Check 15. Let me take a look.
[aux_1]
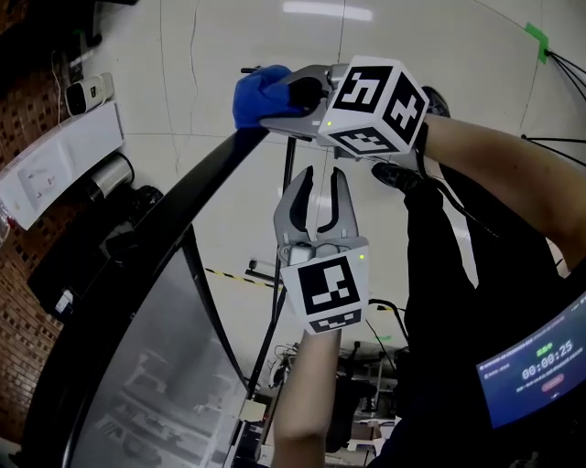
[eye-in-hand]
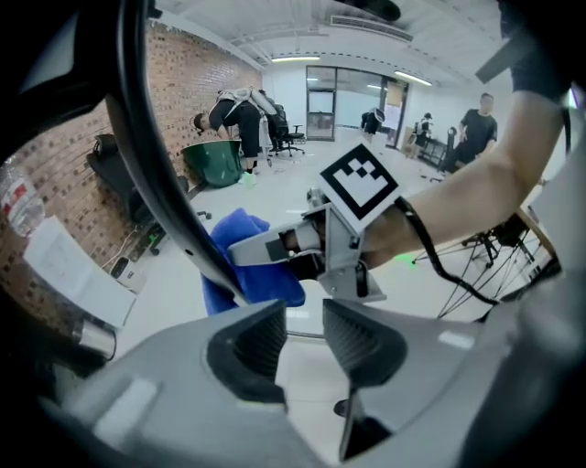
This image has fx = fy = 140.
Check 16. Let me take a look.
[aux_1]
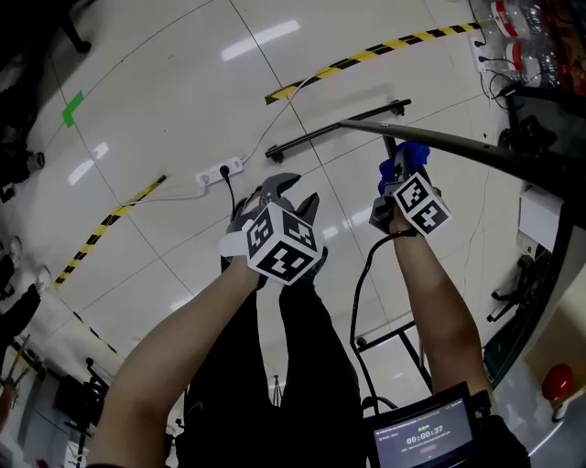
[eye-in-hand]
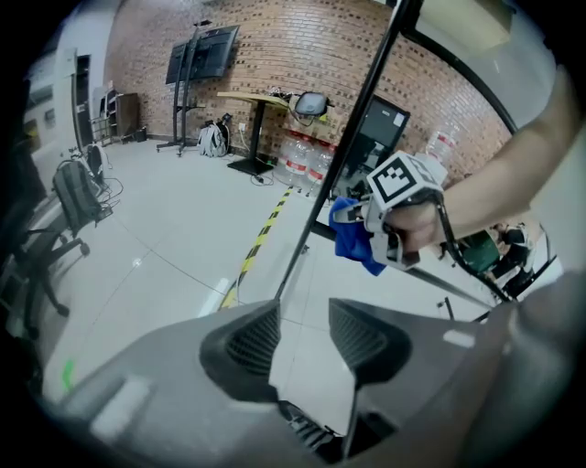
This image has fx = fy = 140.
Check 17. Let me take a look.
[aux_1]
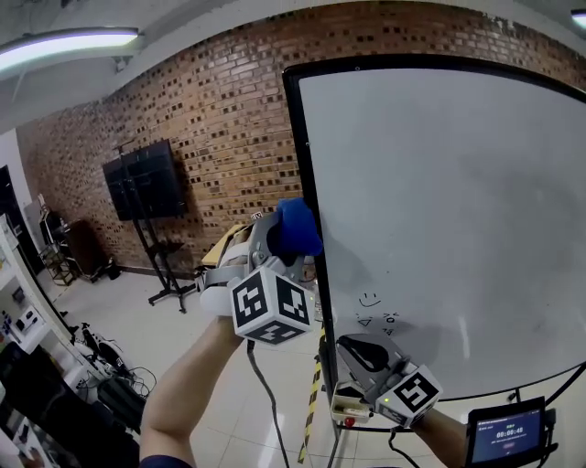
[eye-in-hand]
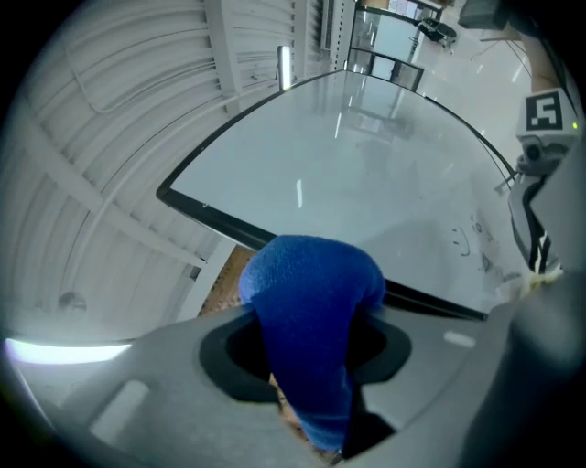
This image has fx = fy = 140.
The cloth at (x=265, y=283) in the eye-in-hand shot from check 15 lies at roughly 0.13 m from the camera.
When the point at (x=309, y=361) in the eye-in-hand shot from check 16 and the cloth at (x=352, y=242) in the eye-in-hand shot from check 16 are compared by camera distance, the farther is the point at (x=309, y=361) in the eye-in-hand shot from check 16.
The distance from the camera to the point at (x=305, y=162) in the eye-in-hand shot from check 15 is 2.33 m.
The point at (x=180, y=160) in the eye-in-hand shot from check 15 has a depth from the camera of 1.19 m.
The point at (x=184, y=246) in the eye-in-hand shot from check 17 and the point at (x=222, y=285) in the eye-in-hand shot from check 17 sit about 0.57 m from each other.
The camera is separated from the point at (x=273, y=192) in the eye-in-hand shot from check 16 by 1.06 m.
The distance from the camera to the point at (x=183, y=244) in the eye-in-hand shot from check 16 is 0.53 m.
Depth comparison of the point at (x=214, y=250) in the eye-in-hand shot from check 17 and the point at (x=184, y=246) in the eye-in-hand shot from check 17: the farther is the point at (x=214, y=250) in the eye-in-hand shot from check 17.
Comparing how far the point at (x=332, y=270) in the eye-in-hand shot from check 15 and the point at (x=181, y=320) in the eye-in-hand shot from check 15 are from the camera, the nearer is the point at (x=332, y=270) in the eye-in-hand shot from check 15.
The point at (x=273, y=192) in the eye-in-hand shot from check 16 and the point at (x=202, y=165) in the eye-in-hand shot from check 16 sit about 0.82 m from each other.
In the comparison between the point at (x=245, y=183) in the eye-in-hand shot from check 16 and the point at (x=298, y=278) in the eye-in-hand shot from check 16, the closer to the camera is the point at (x=298, y=278) in the eye-in-hand shot from check 16.
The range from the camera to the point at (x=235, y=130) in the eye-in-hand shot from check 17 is 0.21 m.
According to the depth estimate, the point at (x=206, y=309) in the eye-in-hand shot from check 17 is 1.14 m from the camera.
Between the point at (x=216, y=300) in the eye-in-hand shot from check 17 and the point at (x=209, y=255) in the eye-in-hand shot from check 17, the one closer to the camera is the point at (x=216, y=300) in the eye-in-hand shot from check 17.
